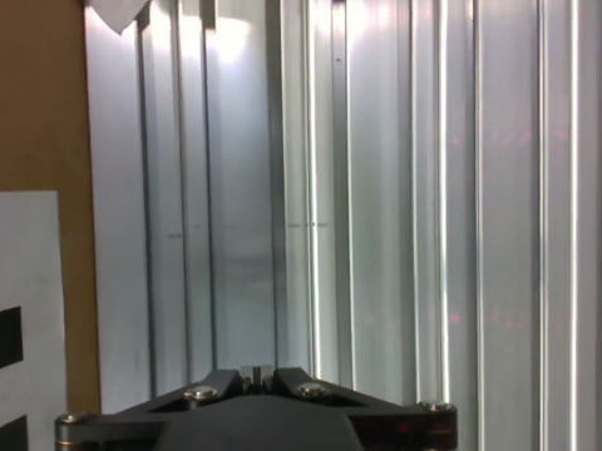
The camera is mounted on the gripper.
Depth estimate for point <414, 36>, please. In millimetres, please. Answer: roughly 349 millimetres
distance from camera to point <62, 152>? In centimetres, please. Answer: roughly 32.2 centimetres
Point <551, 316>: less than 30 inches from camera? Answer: yes
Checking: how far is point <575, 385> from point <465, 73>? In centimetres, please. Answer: roughly 20.4 centimetres
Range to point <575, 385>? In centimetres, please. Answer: roughly 36.5 centimetres
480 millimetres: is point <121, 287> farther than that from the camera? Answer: no
